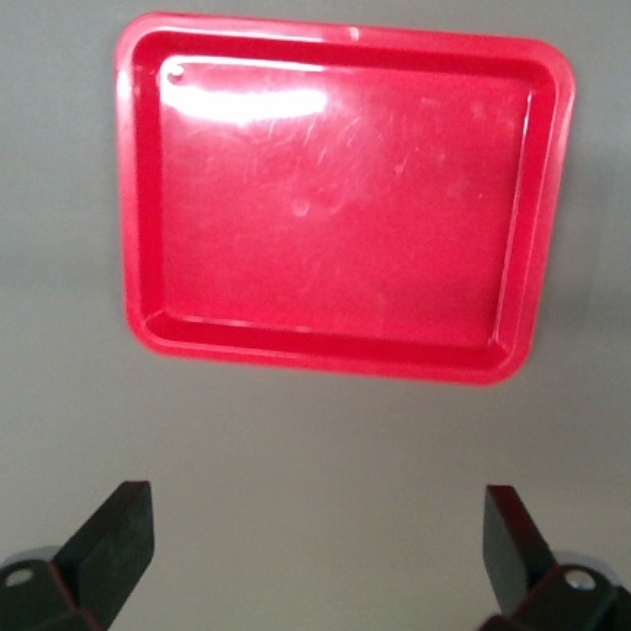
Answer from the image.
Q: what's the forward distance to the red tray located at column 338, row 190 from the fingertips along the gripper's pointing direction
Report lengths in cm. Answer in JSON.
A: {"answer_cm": 30.0}
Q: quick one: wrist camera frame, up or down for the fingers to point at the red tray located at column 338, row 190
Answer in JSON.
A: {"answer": "up"}
